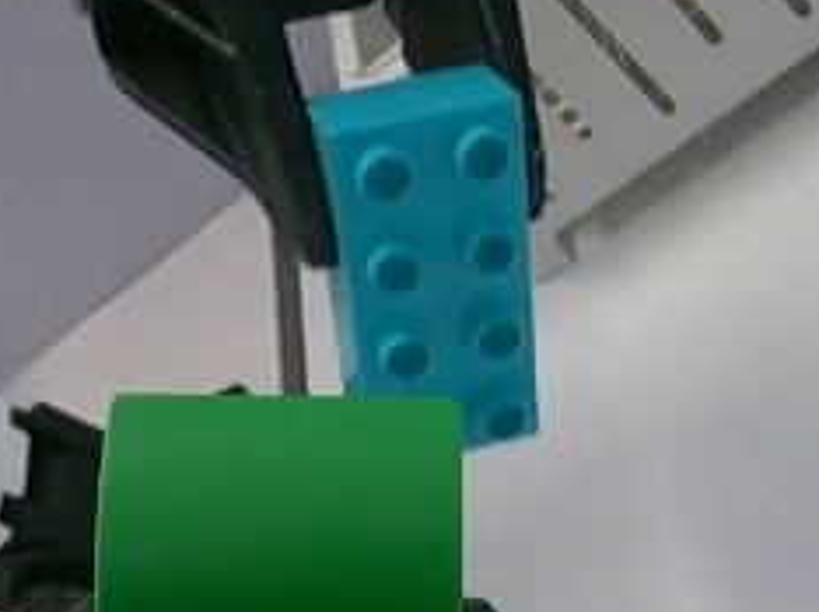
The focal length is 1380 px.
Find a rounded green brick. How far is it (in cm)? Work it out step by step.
Location: (285, 536)
Edge pixels: (100, 530), (464, 537)
Span in pixels = √((464 − 100)² + (537 − 530)²) = 364 px
Physical span ≈ 3.2 cm
Depth = focal length × physical span / span in pixels = 1380 × 3.2 / 364 = 12.1 cm
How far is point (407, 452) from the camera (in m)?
0.122
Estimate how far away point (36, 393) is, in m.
0.906
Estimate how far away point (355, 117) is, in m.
0.213
